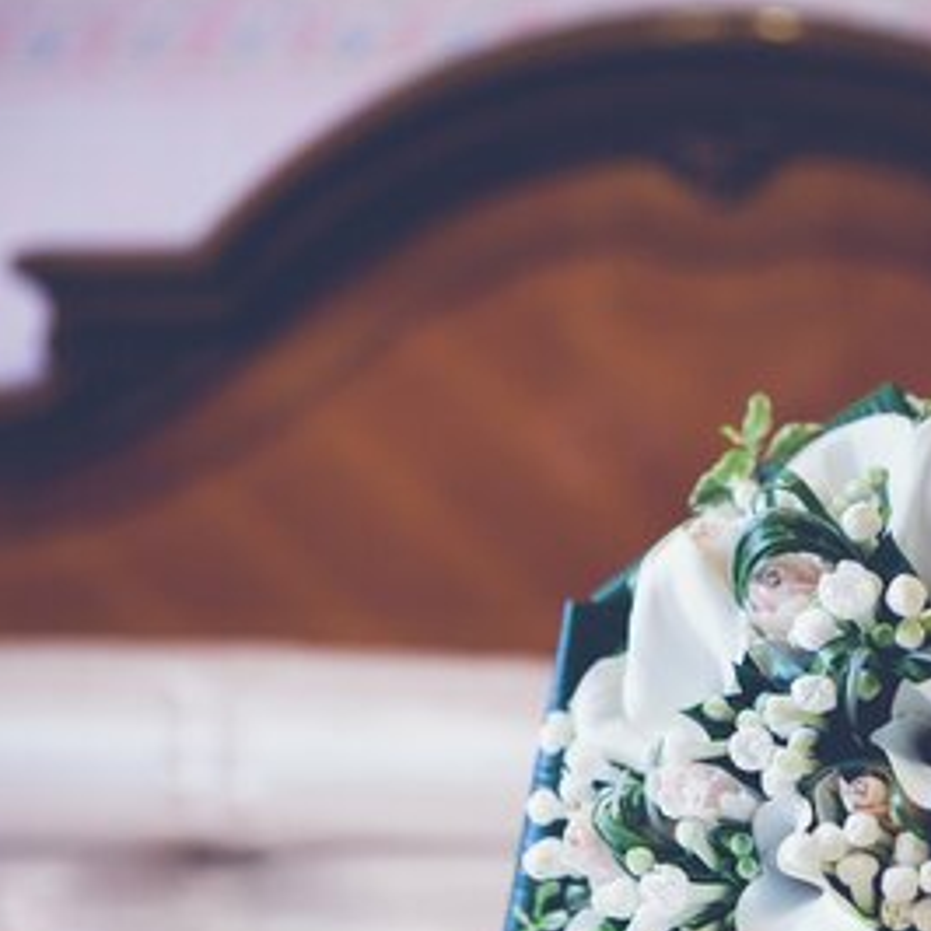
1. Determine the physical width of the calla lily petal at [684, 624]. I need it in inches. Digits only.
1.4
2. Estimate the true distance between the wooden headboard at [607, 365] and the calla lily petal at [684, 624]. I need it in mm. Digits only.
912
